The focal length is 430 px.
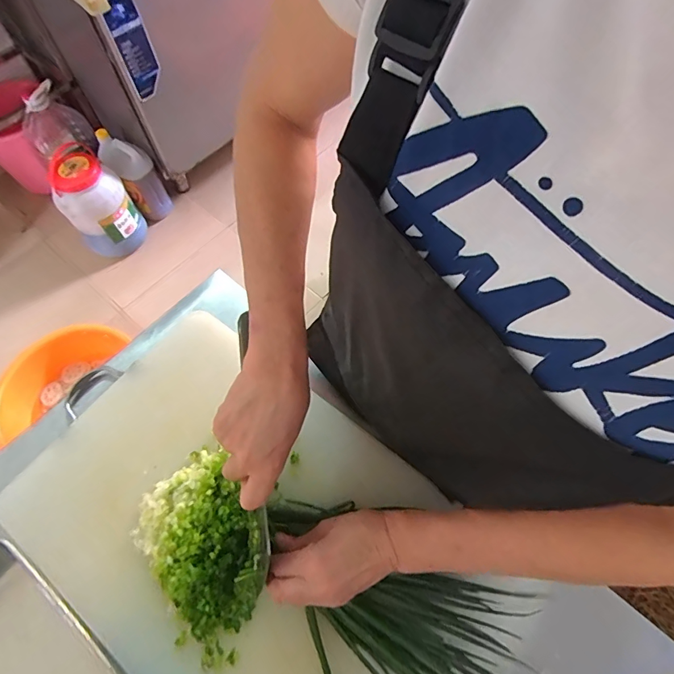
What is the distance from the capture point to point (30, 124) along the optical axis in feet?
4.514

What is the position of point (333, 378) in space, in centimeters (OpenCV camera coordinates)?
(-0.4, 5.1, 51.9)

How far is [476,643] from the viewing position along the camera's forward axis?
0.396m

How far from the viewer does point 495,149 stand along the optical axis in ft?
0.489

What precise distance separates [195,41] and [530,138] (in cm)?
150.6

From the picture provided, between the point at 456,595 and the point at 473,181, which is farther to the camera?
the point at 456,595

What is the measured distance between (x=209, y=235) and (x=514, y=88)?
1.574 metres

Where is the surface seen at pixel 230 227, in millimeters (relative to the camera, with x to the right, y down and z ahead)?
(-399, -410, 1598)

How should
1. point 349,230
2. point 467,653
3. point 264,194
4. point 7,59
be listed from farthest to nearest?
point 7,59, point 467,653, point 264,194, point 349,230

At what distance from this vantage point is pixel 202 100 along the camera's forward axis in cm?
142.8

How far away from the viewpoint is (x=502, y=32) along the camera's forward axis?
0.135 m

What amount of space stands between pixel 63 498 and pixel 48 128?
1447mm

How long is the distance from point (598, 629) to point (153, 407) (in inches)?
23.59

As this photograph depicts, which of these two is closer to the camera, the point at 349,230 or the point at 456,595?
the point at 349,230

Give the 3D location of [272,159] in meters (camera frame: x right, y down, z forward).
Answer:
(-0.049, -0.136, 0.326)

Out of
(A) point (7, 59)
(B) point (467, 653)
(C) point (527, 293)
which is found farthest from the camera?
(A) point (7, 59)

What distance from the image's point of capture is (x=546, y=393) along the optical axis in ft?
0.541

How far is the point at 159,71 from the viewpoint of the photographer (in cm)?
124.3

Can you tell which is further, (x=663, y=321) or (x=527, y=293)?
(x=527, y=293)

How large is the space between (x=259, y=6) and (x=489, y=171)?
5.258 ft

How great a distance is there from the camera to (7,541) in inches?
16.71

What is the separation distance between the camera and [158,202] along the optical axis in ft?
5.249

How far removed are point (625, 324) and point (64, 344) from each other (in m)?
1.502
